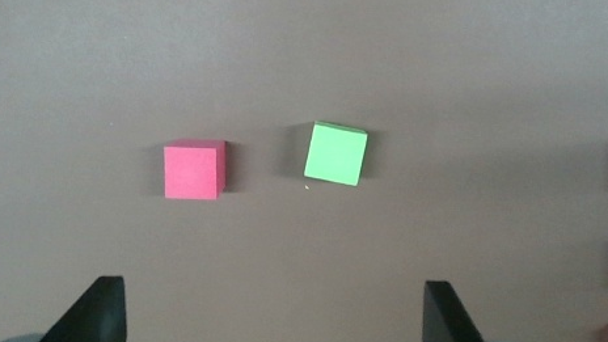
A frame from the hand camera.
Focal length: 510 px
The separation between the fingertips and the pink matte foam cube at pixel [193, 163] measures forty-two centimetres.
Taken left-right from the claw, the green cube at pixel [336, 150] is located four centimetres to the right.
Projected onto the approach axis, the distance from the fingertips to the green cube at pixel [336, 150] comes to forty centimetres.
